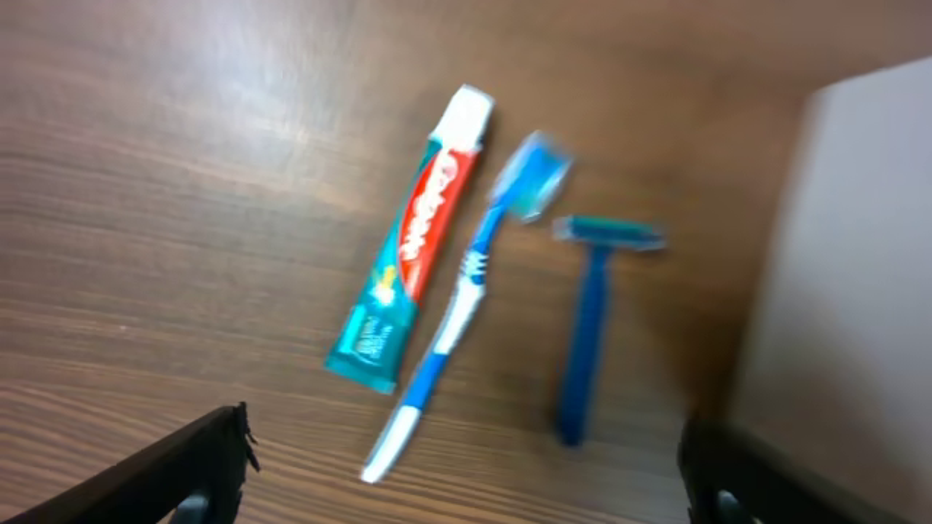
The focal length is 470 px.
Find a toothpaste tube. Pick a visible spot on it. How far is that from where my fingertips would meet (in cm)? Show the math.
Where the fingertips would meet: pixel (462, 430), depth ≈ 9.5 cm
Toothpaste tube: pixel (364, 358), depth ≈ 22.5 cm
Forward = object depth - fingertip depth = 22.5 - 9.5 = 13.0 cm
Right of the fingertips ≈ -4.8 cm
Down from the fingertips ≈ 1.2 cm
Straight-line distance = sqrt(forward^2 + right^2 + down^2) = sqrt(13.0^2 + (-4.8)^2 + 1.2^2) = 13.9 cm
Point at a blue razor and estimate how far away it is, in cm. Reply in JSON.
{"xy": [609, 235], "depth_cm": 21.2}
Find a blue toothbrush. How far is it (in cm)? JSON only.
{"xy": [529, 181], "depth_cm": 21.4}
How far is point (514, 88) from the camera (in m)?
0.215
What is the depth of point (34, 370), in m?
0.238
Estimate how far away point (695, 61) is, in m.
0.212
